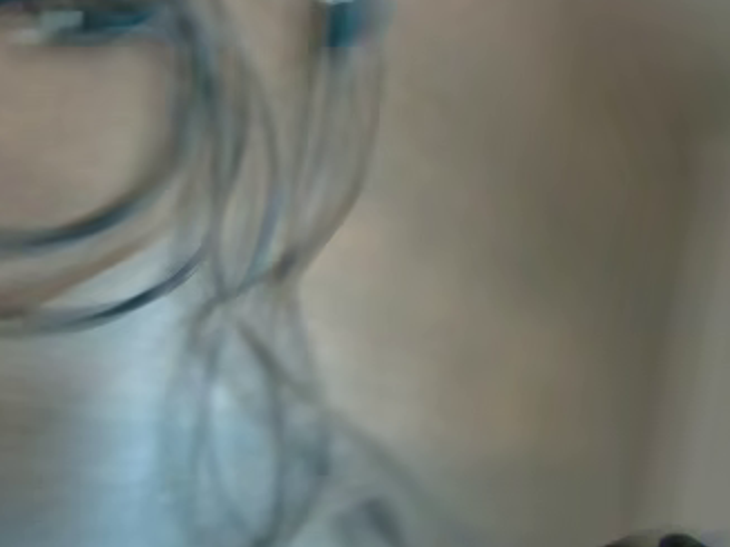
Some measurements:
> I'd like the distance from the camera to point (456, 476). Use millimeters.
403
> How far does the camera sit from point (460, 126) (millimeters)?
380
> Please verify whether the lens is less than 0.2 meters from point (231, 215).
no
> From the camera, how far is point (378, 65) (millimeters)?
321
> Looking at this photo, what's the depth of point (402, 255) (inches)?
13.7
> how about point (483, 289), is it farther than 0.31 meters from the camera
yes
